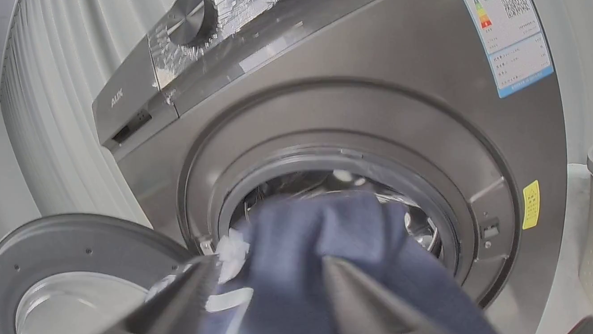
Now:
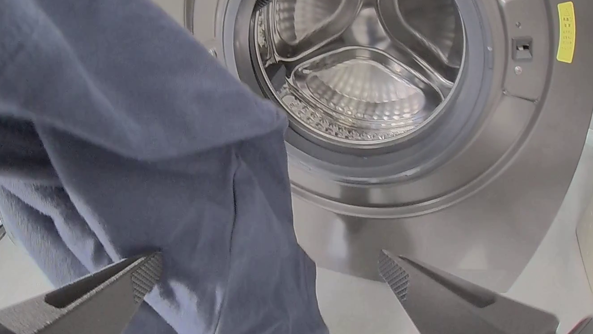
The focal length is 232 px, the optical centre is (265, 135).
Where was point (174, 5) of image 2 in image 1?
[167, 205]
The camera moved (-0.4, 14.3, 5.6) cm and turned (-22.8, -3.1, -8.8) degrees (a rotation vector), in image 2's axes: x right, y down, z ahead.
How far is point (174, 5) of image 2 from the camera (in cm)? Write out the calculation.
Match in image 1: (167, 205)
Lens distortion: too large to triangulate
Depth ≈ 31.2 cm
